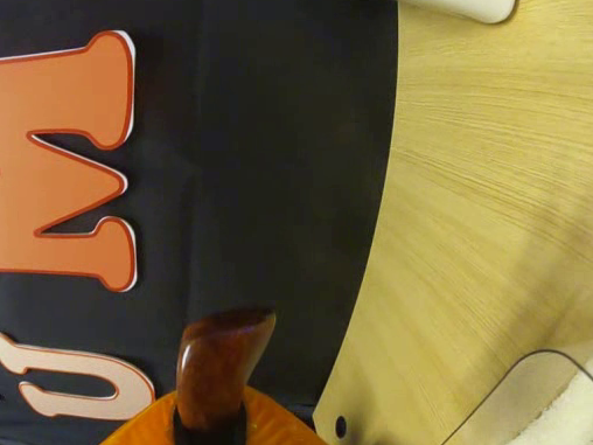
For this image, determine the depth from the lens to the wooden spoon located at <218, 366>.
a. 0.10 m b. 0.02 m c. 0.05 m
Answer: a. 0.10 m
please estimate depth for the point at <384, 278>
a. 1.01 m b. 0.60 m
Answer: b. 0.60 m
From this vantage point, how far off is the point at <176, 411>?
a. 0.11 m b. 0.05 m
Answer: a. 0.11 m
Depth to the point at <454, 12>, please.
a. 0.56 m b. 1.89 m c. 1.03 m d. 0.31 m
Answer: d. 0.31 m
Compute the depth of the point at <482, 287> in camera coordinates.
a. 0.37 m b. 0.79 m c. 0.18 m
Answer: a. 0.37 m
